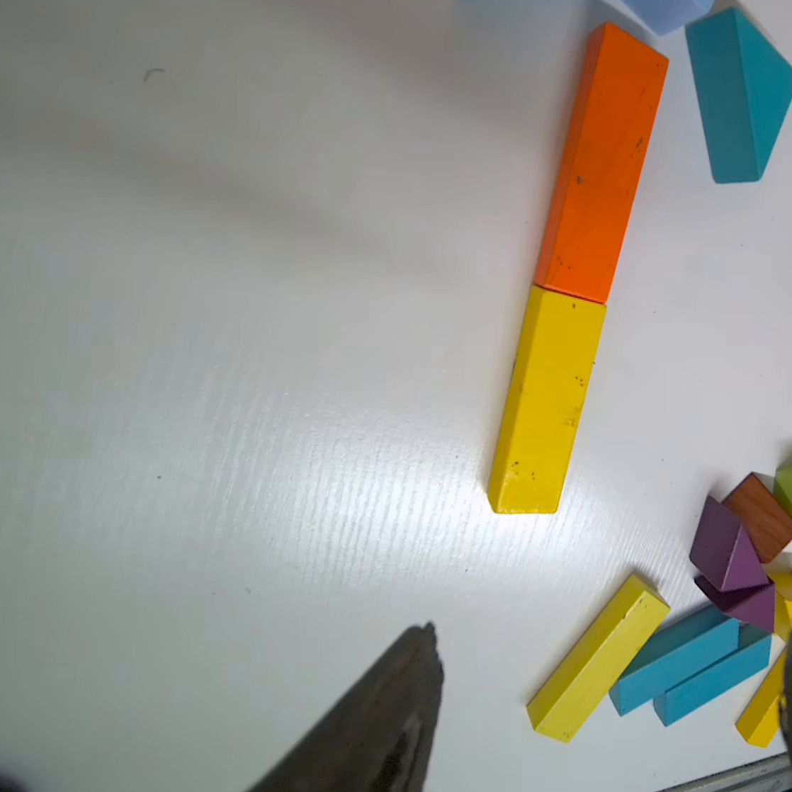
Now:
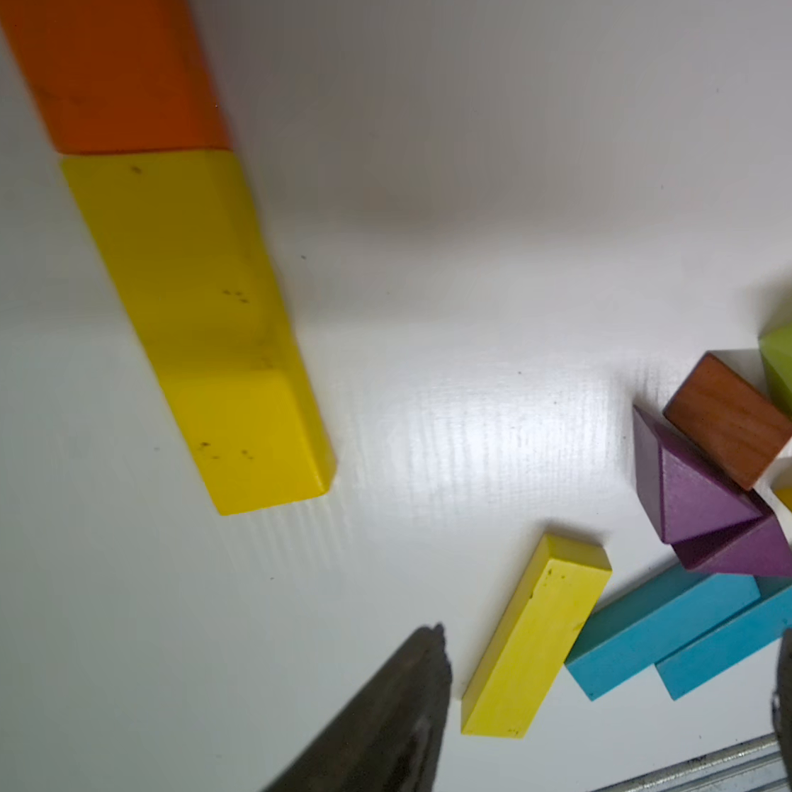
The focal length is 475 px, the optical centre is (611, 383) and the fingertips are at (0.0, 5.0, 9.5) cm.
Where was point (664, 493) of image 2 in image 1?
[731, 554]
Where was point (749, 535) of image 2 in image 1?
[760, 595]
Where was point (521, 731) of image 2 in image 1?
[570, 736]
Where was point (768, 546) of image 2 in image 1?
[765, 606]
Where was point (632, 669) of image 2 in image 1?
[652, 693]
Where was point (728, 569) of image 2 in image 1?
[742, 618]
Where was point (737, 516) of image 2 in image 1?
[758, 580]
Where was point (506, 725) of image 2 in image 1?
[564, 728]
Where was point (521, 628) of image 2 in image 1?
[608, 641]
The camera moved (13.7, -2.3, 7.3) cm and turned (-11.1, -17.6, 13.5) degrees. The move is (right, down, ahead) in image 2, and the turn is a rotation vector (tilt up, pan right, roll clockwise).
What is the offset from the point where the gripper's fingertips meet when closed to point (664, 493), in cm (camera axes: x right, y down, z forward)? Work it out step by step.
Same point in image 1: (731, 554)
Lens distortion: small
Without the rotation = (731, 554) rotated by (11.1, 17.6, -13.5) degrees = (926, 420)
Disparity in x = 926 - 664 = 262 px
Pixels from centre = 926 - 611 = 315 px
Depth = (focal length * move right - pixels from centre * move ahead) / disparity = (475 * 13.7 - 315 * 7.3) / 262 = (6507.5 - 2299.5) / 262 = 4208 / 262 = 16.1 cm
Right of the camera ≈ 1.8 cm
Down from the camera ≈ 3.5 cm
Offset = (right, down, depth) - fingertips = (1.8, 3.5, 16.1) - (0.0, 5.0, 9.5) = (1.8, -1.5, 6.6) cm
Would closing now pinch that exact spot? no
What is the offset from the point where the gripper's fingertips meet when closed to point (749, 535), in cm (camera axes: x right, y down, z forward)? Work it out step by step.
Same point in image 1: (760, 595)
Lens distortion: small
Without the rotation = (760, 595) rotated by (11.1, 17.6, -13.5) degrees = (969, 457)
Disparity in x = 969 - 749 = 220 px
Pixels from centre = 969 - 611 = 358 px
Depth = (focal length * move right - pixels from centre * move ahead) / disparity = (475 * 13.7 - 358 * 7.3) / 220 = (6507.5 - 2613.4) / 220 = 3894.1 / 220 = 17.7 cm
Right of the camera ≈ 5.1 cm
Down from the camera ≈ 5.3 cm
Offset = (right, down, depth) - fingertips = (5.1, 5.3, 17.7) - (0.0, 5.0, 9.5) = (5.1, 0.3, 8.2) cm
Would closing now pinch that exact spot? no
